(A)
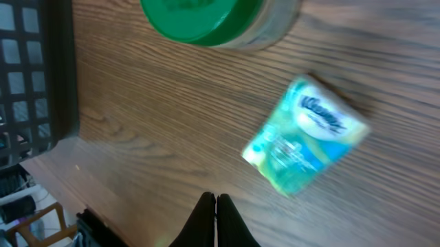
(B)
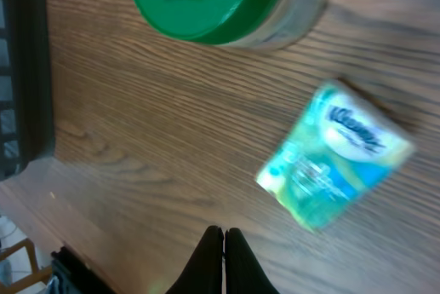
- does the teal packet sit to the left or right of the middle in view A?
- right
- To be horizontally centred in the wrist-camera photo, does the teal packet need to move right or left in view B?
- left
